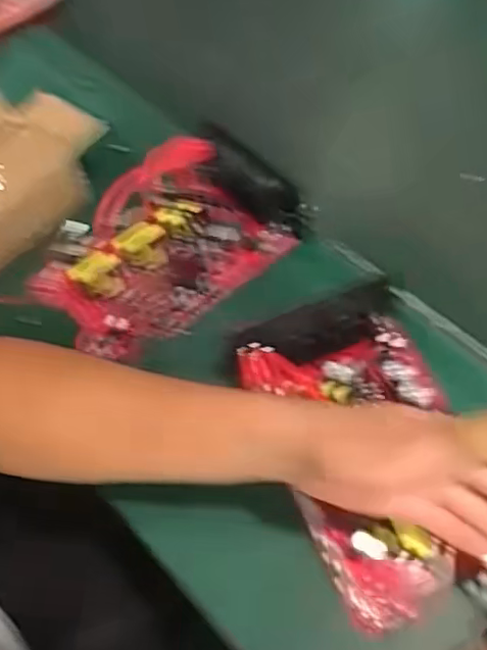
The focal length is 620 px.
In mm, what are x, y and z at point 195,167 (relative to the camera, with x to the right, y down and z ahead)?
(-42, -136, 553)

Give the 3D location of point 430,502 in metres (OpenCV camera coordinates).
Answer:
(0.107, 0.102, 0.343)

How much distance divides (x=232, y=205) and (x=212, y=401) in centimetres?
24.6

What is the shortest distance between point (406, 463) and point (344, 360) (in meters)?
0.160

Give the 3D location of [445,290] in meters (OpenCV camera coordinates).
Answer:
(0.220, -0.037, 0.668)

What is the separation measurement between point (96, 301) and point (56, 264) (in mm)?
54

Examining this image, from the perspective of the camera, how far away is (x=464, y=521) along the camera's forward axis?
33.9cm

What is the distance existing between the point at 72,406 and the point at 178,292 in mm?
161

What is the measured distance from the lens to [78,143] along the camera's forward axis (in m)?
0.554

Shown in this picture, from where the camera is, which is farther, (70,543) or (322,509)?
(70,543)

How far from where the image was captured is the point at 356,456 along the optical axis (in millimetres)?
300

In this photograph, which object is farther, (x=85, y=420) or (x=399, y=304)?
(x=399, y=304)

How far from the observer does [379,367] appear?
435mm

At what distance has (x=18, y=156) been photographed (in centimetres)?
56.1

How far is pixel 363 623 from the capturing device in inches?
14.90

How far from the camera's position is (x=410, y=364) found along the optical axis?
43.2 centimetres

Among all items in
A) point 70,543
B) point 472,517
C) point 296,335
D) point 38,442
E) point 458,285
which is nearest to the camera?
point 472,517

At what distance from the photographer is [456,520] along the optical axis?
340 millimetres

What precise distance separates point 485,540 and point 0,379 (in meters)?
0.300

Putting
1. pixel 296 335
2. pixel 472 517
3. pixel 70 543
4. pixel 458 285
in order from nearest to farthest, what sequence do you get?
1. pixel 472 517
2. pixel 296 335
3. pixel 70 543
4. pixel 458 285

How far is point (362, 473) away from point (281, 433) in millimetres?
49

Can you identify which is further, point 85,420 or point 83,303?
point 83,303

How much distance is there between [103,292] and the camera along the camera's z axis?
1.724ft
